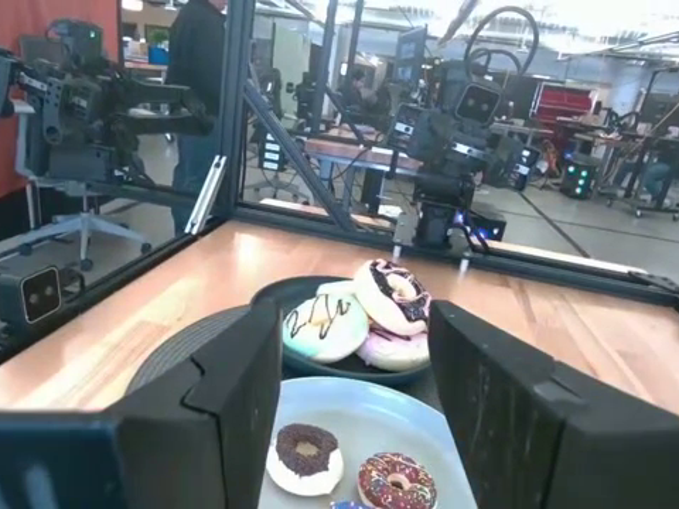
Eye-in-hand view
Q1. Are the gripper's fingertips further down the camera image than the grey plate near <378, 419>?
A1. no

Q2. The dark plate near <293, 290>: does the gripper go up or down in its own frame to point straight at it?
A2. down

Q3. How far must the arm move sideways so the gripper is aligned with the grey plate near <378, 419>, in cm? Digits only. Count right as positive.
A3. +4.4

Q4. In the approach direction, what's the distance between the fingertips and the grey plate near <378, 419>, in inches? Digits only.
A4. 7.4

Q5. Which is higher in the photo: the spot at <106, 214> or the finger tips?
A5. the spot at <106, 214>

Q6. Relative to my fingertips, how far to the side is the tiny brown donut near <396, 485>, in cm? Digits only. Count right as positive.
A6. +4.3

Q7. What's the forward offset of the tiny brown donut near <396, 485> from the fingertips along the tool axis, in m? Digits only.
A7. 0.111

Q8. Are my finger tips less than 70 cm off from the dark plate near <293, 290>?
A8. yes

